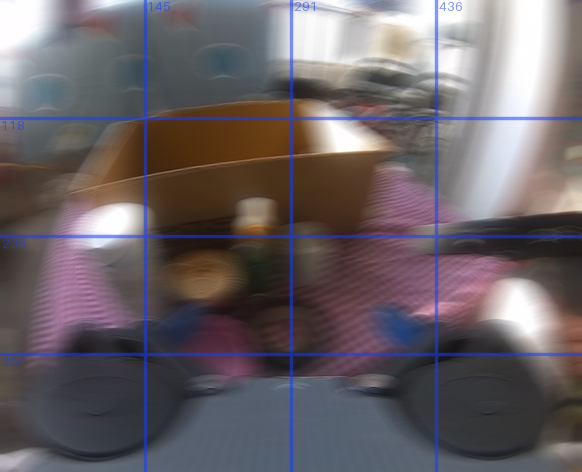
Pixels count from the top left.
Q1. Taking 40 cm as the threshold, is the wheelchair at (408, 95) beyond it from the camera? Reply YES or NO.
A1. YES.

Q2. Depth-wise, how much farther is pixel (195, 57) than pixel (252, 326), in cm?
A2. 94.5 cm.

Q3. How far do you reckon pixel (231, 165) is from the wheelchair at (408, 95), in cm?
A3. 124.2 cm.

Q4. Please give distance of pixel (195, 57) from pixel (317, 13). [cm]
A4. 80.0 cm.

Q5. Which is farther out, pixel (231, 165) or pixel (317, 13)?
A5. Pixel (317, 13).

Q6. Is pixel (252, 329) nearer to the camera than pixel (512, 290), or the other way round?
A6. Pixel (252, 329).

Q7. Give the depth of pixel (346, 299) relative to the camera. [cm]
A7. 24.4 cm.

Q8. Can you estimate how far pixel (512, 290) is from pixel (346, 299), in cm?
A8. 23.6 cm.

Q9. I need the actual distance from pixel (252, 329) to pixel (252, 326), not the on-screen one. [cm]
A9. 0.4 cm.

